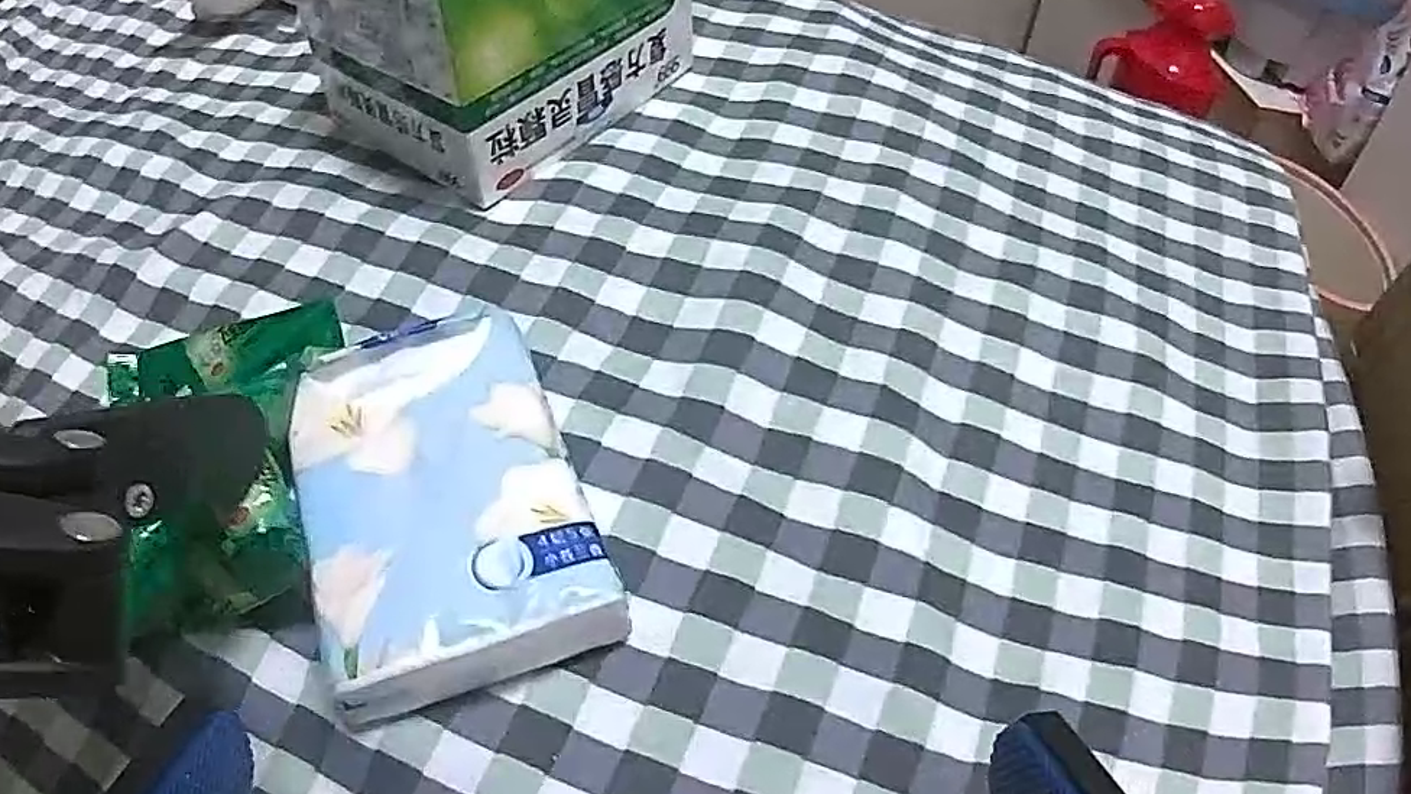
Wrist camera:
the tissue pack at (460, 556) est. width (m): 0.048
the red kettle at (1167, 65) camera depth (m): 0.717
